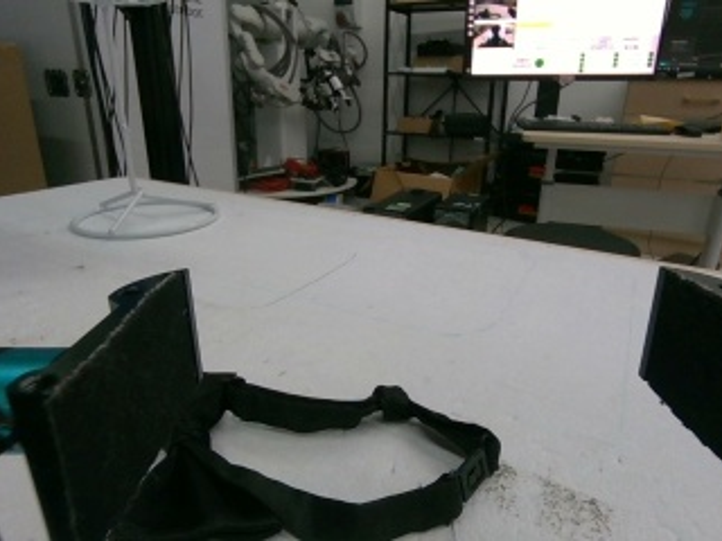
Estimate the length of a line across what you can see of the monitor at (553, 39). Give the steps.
True span ≈ 58.6 cm
Endpoints: (468, 39), (659, 39)
Span in the image = 659 - 468 = 191 px
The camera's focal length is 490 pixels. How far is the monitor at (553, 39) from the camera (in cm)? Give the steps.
Distance from the camera = focal length · true span / span in the image = 490 · 58.6 / 191 = 150.3 cm
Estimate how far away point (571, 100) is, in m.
2.564
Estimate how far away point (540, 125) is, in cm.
149.6
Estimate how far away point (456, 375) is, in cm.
24.1
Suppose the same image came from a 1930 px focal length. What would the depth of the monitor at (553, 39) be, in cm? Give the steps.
Distance from the camera = focal length · true span / span in the image = 1930 · 58.6 / 191 = 592.1 cm
